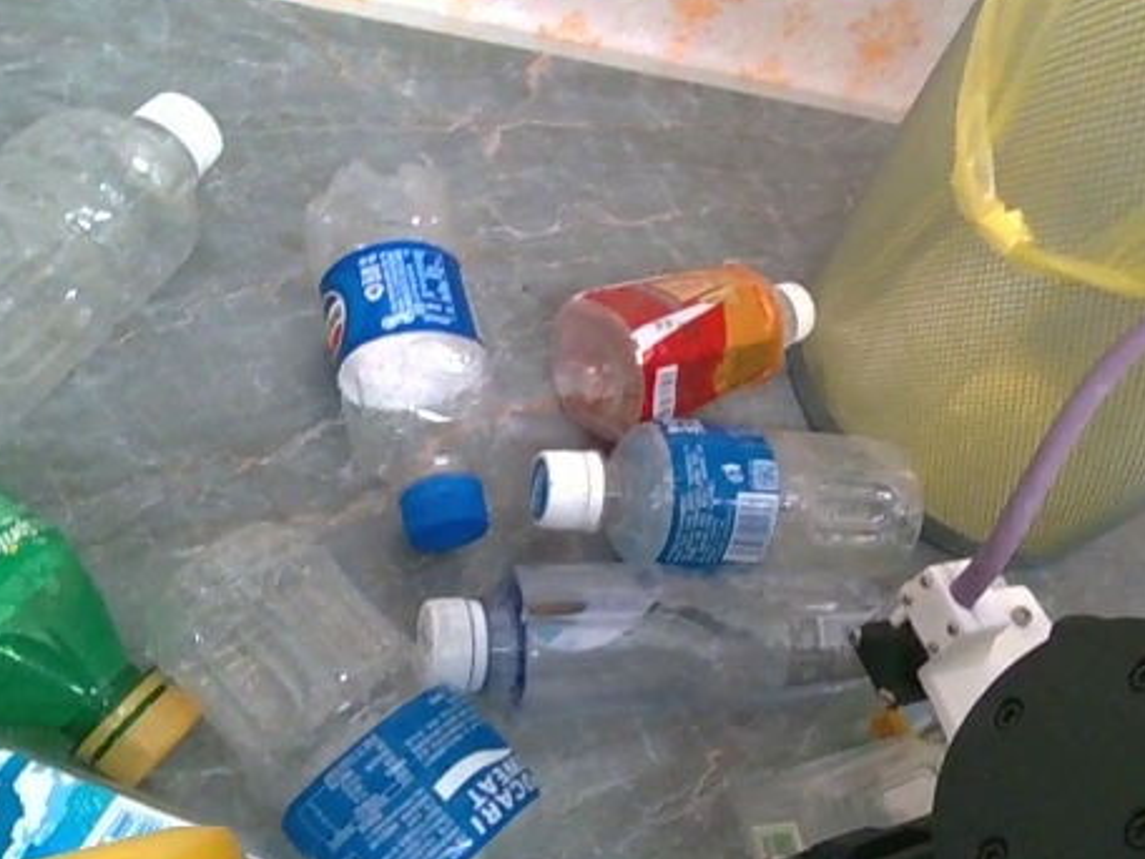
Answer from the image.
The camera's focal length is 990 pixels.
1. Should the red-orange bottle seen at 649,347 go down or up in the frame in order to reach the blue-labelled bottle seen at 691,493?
down
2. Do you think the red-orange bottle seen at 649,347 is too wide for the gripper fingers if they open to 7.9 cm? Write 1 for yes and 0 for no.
0
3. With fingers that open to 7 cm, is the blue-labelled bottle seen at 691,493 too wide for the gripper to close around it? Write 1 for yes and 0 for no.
0
